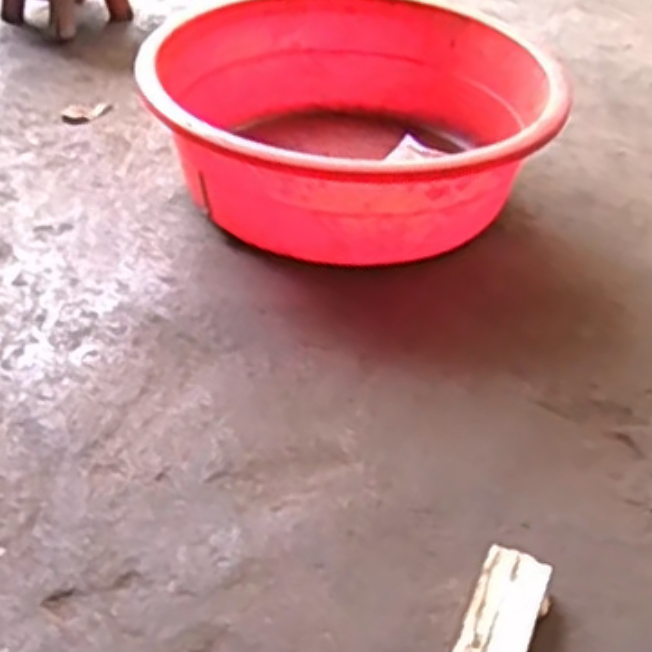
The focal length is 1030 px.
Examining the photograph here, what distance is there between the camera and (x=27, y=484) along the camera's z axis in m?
1.040

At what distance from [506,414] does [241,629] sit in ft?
1.369

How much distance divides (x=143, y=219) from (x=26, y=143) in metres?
0.300

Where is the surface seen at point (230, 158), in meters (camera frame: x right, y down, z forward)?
(-0.117, -0.203, 1.270)

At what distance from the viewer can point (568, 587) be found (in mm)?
973

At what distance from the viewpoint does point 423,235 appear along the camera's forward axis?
134.1 centimetres

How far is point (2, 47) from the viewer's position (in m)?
1.913

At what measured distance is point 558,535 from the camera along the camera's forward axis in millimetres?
1029

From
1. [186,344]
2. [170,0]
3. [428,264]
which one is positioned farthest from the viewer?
[170,0]

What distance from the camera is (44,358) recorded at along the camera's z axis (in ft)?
3.951

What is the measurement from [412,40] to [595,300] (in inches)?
21.66

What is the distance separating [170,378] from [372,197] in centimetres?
33.2

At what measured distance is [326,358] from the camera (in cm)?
123.4

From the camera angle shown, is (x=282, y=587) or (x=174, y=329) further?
(x=174, y=329)

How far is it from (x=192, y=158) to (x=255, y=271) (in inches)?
6.60

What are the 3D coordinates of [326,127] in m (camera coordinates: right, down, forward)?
(-0.001, -0.311, 1.657)

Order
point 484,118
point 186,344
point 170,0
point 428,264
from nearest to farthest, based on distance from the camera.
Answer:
point 186,344, point 428,264, point 484,118, point 170,0

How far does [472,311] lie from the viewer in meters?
1.323

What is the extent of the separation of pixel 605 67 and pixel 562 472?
104.6cm

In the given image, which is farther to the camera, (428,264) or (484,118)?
(484,118)

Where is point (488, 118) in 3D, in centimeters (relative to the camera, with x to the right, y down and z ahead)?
(24.4, -31.1, 159.4)

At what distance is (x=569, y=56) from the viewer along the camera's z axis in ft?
6.322

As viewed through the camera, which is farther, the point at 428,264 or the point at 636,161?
the point at 636,161
